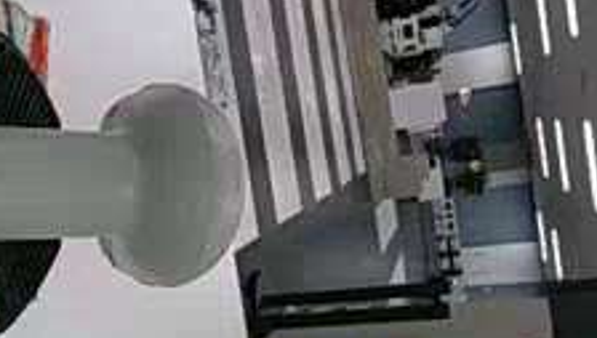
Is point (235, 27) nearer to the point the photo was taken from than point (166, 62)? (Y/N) N.
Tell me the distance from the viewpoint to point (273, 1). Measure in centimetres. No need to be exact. Point (273, 1) lies at roughly 382 cm from the camera.
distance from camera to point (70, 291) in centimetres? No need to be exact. The image puts point (70, 291) at a depth of 38 cm.
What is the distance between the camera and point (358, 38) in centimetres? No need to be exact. Point (358, 38) lies at roughly 712 cm from the camera.
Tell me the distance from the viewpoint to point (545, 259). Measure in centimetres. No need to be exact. The z-distance from the camera to point (545, 259) is 1473 cm.
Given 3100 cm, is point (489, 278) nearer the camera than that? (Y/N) Y.
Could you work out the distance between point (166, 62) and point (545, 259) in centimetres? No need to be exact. Measured in 3D, the distance from point (166, 62) to point (545, 259) is 1559 cm.
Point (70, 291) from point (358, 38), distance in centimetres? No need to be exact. The segment joining point (70, 291) and point (358, 38) has a length of 699 cm.
